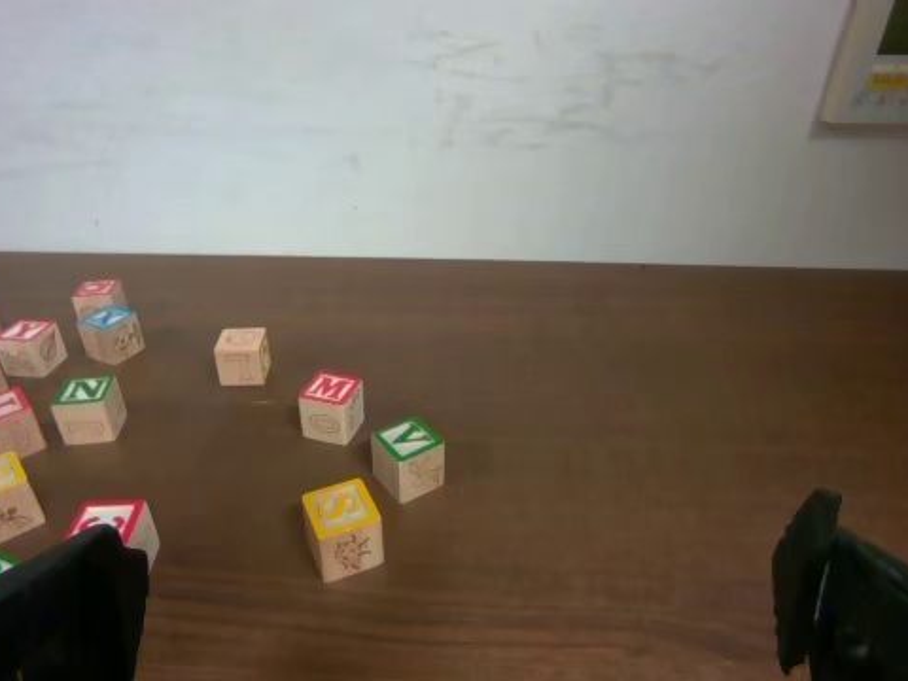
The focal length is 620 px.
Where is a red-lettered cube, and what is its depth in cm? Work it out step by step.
Position in the image: (31, 350)
Endpoints: (21, 320), (39, 374)
Apparent size = √((39 − 21)² + (374 − 320)²) = 57 px
Physical size ≈ 4.2 cm
Distance from the camera = focal length × physical size ÷ apparent size = 620 × 4.2 ÷ 57 = 45.7 cm
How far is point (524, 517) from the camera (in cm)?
32.5
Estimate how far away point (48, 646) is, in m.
0.07
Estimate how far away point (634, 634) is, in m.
0.27
